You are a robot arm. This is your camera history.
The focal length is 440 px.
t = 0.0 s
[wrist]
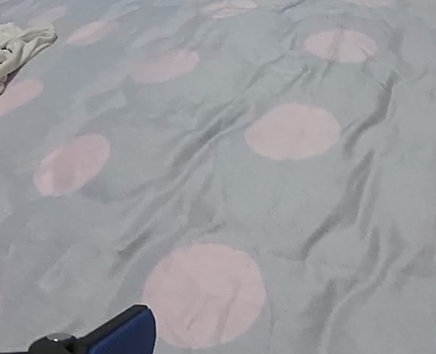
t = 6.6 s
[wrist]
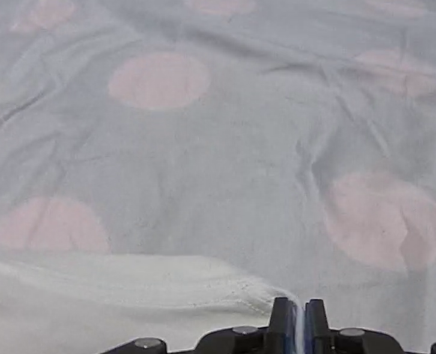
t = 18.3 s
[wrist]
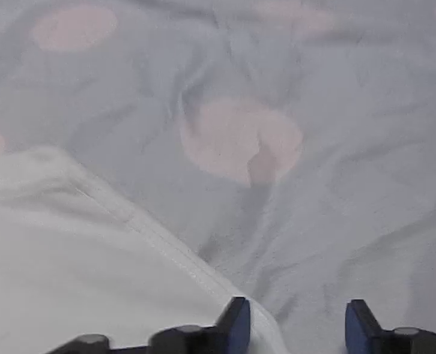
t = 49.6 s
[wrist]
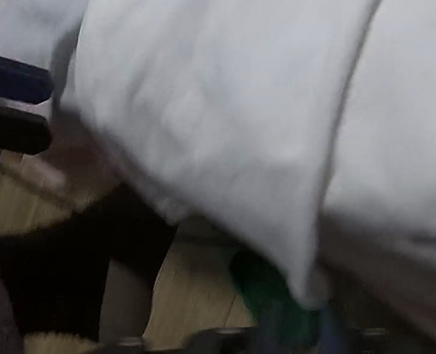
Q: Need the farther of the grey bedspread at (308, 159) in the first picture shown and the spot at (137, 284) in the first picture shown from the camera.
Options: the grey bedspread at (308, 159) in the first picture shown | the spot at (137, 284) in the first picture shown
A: the grey bedspread at (308, 159) in the first picture shown
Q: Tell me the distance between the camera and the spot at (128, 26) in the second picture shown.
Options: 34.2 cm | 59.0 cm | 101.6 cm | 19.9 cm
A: 34.2 cm
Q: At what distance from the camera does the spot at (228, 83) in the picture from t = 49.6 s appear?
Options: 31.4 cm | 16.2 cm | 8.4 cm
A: 16.2 cm
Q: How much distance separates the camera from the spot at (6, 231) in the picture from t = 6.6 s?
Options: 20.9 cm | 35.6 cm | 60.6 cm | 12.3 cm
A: 20.9 cm
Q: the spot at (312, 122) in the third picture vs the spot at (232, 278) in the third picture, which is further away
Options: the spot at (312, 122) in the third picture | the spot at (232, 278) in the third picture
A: the spot at (312, 122) in the third picture
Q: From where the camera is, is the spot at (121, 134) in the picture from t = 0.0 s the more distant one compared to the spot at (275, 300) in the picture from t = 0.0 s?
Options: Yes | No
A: Yes
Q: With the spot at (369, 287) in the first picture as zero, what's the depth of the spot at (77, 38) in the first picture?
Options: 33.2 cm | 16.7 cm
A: 33.2 cm
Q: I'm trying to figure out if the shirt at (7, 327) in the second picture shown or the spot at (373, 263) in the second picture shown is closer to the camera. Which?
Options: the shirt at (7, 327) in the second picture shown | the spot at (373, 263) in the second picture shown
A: the shirt at (7, 327) in the second picture shown
